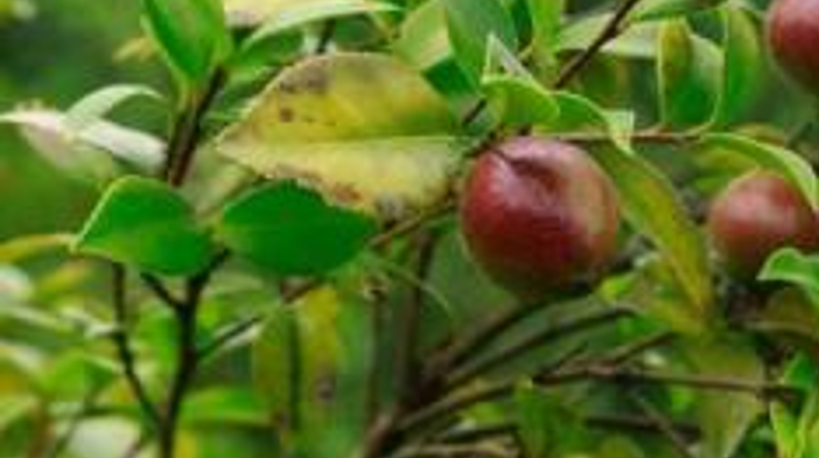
How much jaw opening does the green leaf at column 351, row 134 require? Reply in plain English.
roughly 3.4 centimeters
Does the red-brown fruit at column 540, row 215 surpass 7 centimeters in width? Return a boolean.
False
Work out how long the green leaf at column 351, row 134 is. Reply in plain English.
5.0 centimeters end to end.
distance camera the green leaf at column 351, row 134
Reply in plain English.
Depth: 81.4 centimeters.
